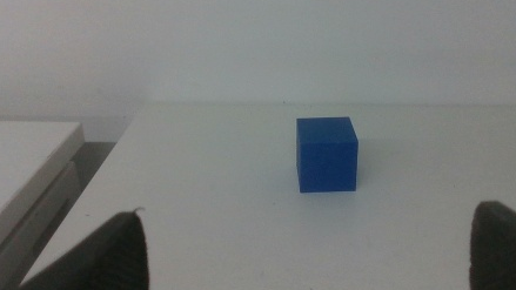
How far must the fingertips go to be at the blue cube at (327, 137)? About 32.8 centimeters
